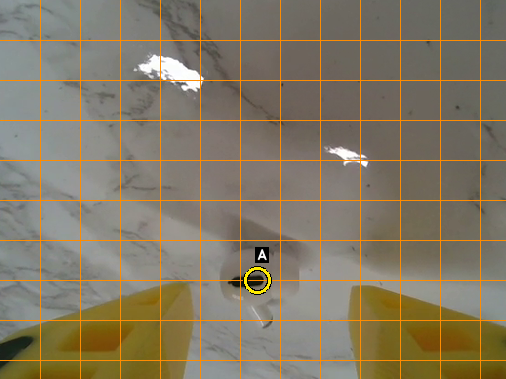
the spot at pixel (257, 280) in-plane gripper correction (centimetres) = left 0.3, then up 0.3
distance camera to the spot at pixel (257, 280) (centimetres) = 9.5
